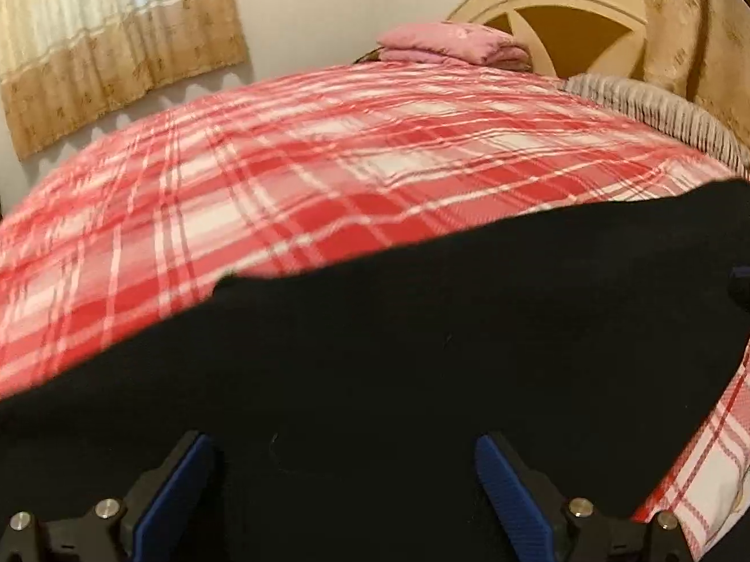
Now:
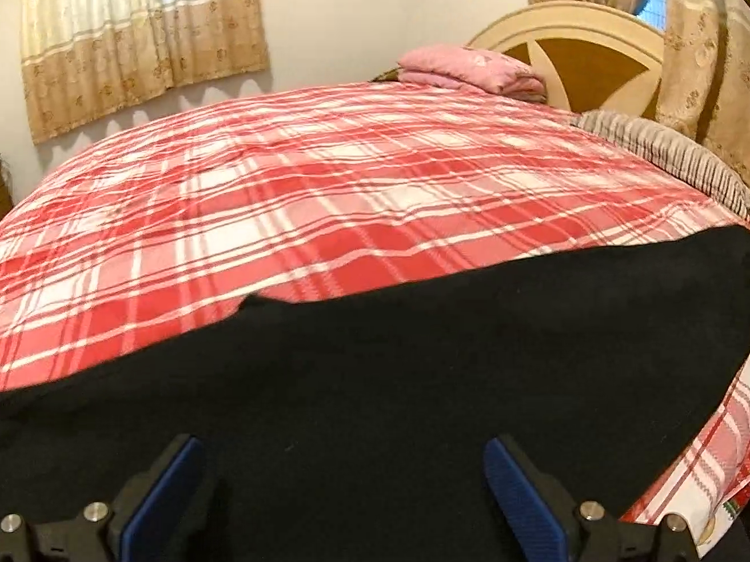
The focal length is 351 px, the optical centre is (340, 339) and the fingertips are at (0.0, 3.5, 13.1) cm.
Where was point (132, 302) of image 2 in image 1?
[111, 298]
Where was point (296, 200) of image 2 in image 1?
[277, 177]
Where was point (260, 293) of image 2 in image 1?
[239, 272]
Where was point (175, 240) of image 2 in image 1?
[154, 231]
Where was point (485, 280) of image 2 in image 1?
[477, 243]
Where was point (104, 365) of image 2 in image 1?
[84, 364]
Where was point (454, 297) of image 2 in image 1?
[446, 263]
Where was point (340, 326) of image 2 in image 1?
[323, 298]
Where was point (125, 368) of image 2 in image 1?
[103, 364]
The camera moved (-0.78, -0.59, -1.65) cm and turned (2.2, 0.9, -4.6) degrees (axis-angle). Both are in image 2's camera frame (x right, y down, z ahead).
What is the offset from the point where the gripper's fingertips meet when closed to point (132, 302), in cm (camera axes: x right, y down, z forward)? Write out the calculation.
In image 1: (111, 298)
Lens distortion: too large to triangulate
Estimated depth ≈ 19.9 cm
Right of the camera ≈ -13.6 cm
Down from the camera ≈ -2.4 cm
From the fingertips = (right, down, depth) − fingertips = (-13.6, -2.4, 19.9) − (0.0, 3.5, 13.1) = (-13.6, -5.9, 6.8) cm
Between the fingers? no
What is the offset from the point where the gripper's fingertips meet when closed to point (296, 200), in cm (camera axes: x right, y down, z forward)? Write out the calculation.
In image 1: (277, 177)
Lens distortion: too large to triangulate
Estimated depth ≈ 28.3 cm
Right of the camera ≈ -3.8 cm
Down from the camera ≈ -12.0 cm
From the fingertips = (right, down, depth) − fingertips = (-3.8, -12.0, 28.3) − (0.0, 3.5, 13.1) = (-3.8, -15.5, 15.2) cm
Between the fingers? no
